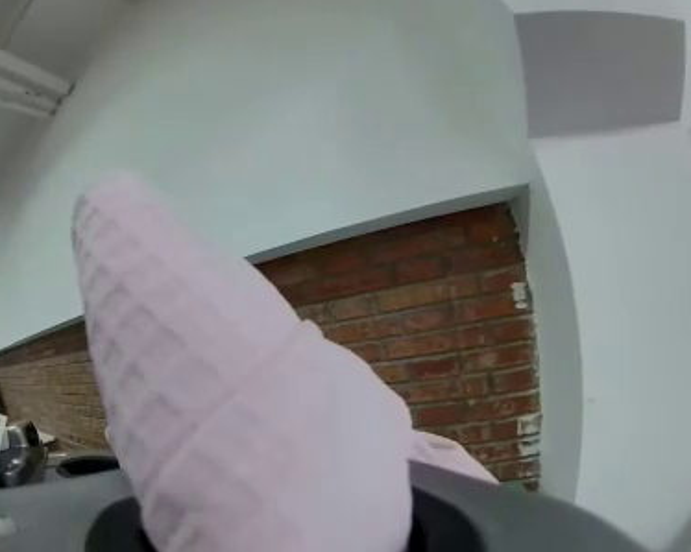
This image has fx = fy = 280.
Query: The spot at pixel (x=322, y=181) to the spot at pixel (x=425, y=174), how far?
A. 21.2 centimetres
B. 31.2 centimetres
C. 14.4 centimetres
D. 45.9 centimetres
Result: A.
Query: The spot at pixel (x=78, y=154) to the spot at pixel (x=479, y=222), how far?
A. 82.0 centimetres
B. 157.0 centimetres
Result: B.
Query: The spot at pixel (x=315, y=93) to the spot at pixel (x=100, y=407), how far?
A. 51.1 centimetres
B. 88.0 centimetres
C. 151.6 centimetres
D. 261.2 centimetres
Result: C.
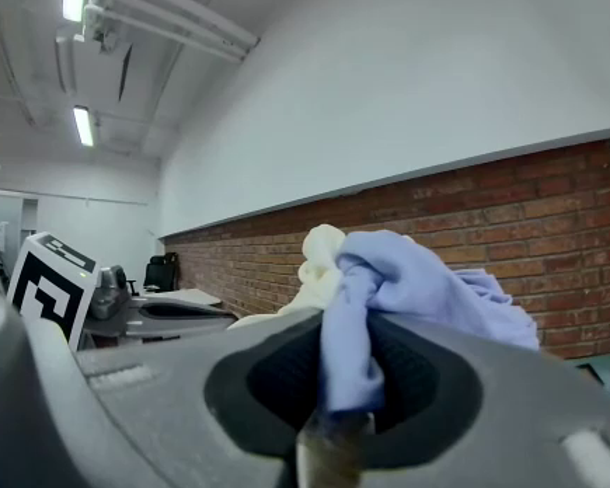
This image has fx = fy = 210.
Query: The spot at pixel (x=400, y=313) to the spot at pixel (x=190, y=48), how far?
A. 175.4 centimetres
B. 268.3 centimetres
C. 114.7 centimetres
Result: B.
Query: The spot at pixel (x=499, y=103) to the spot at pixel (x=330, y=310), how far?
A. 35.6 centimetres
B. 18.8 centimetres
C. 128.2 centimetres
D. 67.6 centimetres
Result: D.
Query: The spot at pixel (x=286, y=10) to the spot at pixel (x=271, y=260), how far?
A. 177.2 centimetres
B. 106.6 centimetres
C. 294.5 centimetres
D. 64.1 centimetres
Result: A.
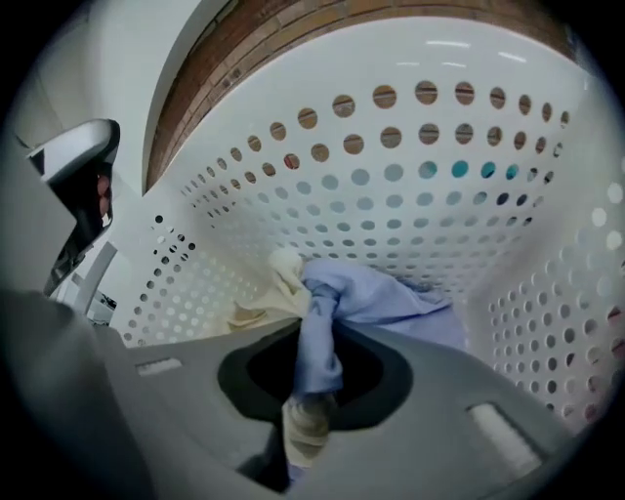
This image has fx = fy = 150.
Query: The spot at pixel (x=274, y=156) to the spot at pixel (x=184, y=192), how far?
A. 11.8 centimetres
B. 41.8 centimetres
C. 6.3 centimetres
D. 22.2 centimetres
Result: A.
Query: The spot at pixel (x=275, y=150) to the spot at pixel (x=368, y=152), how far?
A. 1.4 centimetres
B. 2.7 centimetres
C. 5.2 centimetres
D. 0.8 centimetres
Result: C.
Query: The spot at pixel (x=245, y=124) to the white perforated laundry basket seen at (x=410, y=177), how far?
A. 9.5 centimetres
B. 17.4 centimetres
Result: A.
